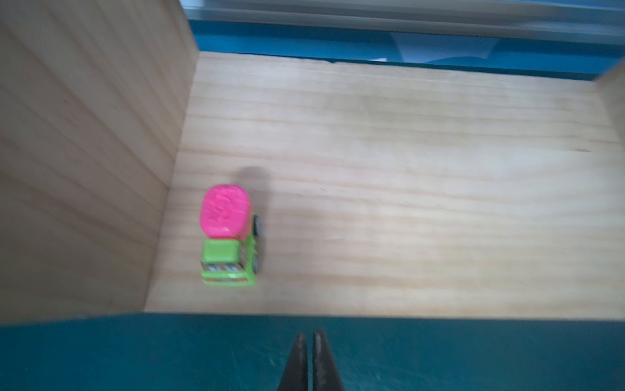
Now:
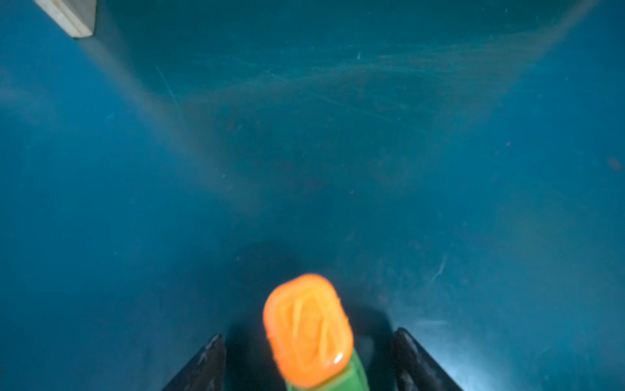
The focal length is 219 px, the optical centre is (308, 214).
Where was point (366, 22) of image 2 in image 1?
[382, 337]
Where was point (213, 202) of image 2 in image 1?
out of view
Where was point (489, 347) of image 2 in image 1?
out of view
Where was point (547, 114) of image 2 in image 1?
out of view
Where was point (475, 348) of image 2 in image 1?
out of view
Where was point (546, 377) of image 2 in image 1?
out of view
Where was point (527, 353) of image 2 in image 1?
out of view
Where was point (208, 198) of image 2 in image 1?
out of view
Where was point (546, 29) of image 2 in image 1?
[505, 374]
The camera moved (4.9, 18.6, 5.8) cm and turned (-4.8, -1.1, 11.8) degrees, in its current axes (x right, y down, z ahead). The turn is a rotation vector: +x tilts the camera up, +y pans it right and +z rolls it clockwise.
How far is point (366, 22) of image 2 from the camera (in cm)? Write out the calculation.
In image 1: (382, 337)
Lens distortion: small, but non-square pixels can throw off triangulation
Estimated depth ≈ 14.3 cm
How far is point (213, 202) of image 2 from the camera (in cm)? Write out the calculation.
In image 1: out of view, so can't triangulate
Estimated depth ≈ 11.4 cm
